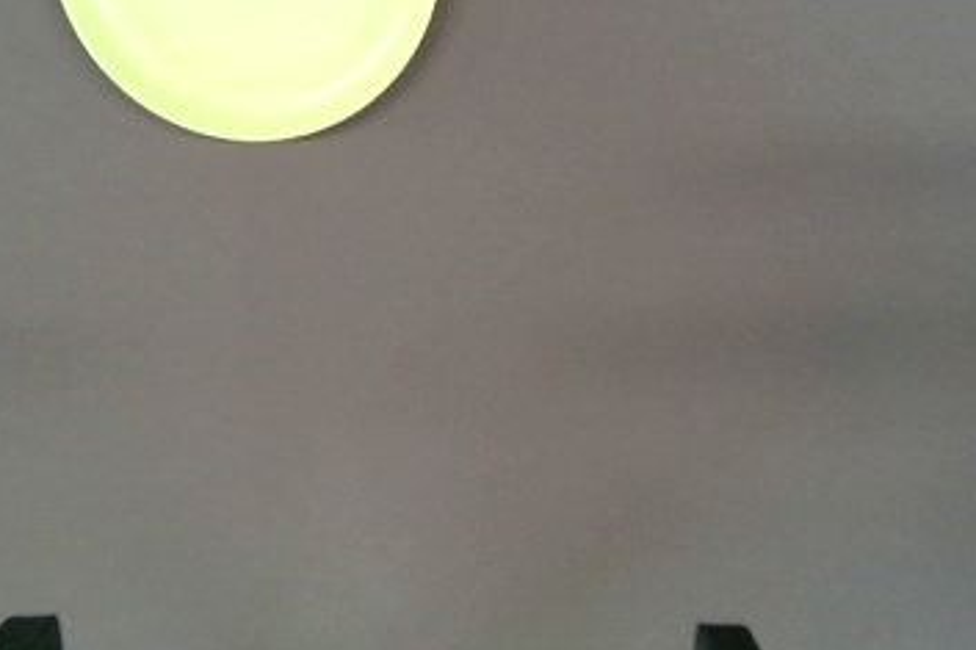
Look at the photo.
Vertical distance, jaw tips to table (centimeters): 40.2
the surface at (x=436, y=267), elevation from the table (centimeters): 0.0
